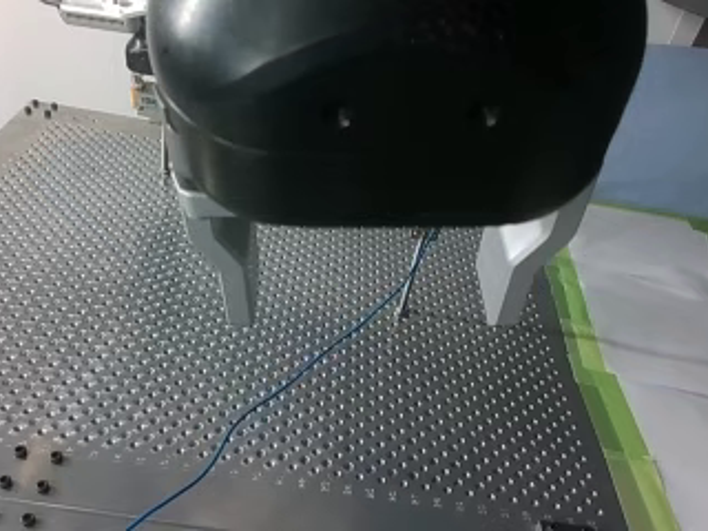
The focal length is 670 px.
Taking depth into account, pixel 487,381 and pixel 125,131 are 0.682 meters apart.
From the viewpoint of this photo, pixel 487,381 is 0.729 meters away.
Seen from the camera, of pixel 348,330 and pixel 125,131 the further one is pixel 125,131.
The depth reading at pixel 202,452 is 0.582 meters.
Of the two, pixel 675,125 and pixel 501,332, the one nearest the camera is pixel 501,332.
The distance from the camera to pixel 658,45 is 1.494 meters.
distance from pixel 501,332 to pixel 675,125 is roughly 0.780 meters
